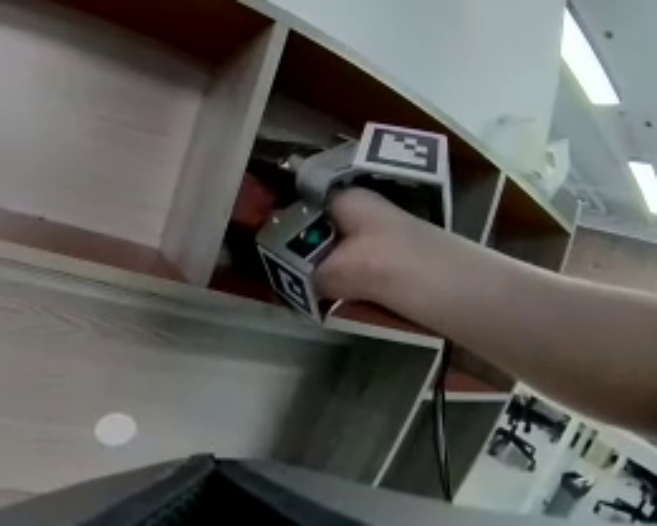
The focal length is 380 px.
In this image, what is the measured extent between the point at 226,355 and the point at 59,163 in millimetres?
291

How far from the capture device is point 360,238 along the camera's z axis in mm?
271

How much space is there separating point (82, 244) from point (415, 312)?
25.2cm

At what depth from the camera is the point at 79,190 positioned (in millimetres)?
304

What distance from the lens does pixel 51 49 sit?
0.849ft

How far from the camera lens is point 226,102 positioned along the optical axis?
0.300 meters

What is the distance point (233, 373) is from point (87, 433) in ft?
0.645

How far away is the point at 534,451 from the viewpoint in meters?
3.181

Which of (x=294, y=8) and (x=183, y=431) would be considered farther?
(x=183, y=431)

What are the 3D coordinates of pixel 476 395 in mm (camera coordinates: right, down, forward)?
(218, 186, 550)

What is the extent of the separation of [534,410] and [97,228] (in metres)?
3.725

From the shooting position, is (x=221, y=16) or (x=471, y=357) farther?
(x=471, y=357)

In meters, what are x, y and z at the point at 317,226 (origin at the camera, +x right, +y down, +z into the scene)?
(-0.008, -0.027, 0.280)

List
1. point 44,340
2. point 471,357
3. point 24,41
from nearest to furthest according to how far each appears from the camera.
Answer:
point 24,41
point 44,340
point 471,357

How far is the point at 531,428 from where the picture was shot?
10.921 ft

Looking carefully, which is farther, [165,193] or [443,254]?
[165,193]

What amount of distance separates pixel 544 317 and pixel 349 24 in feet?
1.284

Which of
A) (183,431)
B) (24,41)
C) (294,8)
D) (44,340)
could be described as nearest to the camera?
(24,41)

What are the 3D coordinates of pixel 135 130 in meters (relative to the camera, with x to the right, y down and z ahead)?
(-0.180, -0.133, 0.324)

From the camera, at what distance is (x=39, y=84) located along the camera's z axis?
0.852ft

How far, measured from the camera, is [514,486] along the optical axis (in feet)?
8.545

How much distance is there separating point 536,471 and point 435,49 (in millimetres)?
3570

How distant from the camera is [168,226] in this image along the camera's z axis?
0.349 meters
